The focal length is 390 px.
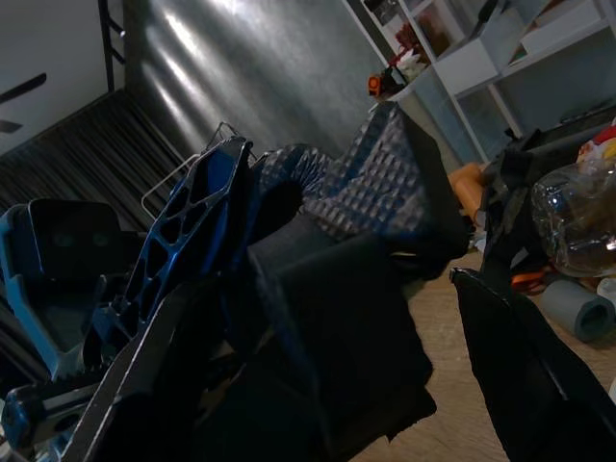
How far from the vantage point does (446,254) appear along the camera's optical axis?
0.282ft

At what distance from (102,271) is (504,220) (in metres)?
0.303

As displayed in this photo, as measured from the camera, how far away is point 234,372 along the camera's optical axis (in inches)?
4.11

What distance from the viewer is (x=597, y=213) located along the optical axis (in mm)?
244

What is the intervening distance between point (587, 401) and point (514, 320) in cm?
1.7

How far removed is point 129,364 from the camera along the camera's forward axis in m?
0.070

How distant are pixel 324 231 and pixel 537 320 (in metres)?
0.047

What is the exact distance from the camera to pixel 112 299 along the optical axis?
13.2 cm

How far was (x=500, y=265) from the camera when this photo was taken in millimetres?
358

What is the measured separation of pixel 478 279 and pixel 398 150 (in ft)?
0.109

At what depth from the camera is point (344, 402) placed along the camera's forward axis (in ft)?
0.248

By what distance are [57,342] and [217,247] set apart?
10.0 cm

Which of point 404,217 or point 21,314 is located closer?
point 404,217

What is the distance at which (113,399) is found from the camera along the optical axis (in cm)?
6.4

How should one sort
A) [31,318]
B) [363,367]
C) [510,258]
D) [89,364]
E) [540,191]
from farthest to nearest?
[510,258] → [540,191] → [31,318] → [89,364] → [363,367]

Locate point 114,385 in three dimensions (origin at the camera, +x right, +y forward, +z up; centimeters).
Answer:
(-3.3, 6.5, -2.7)

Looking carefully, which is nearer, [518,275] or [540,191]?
[540,191]

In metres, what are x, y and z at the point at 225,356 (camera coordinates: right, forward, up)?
(-0.022, 0.102, -0.035)

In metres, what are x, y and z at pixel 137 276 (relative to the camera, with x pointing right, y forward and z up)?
(-0.049, 0.112, -0.015)

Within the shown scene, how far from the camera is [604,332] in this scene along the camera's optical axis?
0.868 feet

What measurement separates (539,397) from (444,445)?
0.832 ft

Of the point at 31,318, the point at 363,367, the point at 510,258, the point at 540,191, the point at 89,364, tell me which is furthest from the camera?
the point at 510,258
